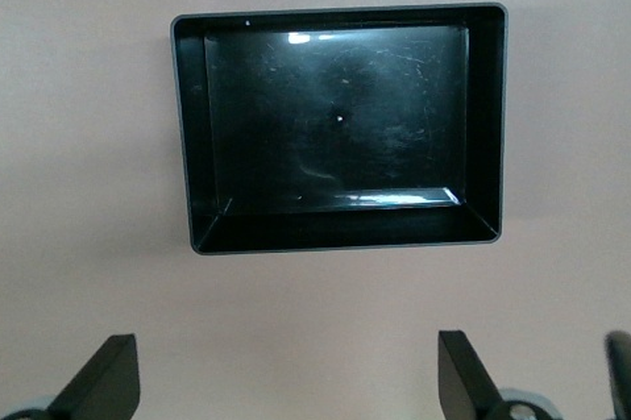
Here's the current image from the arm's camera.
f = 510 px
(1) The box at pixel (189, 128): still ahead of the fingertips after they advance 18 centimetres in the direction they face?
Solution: yes
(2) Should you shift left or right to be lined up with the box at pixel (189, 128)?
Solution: left
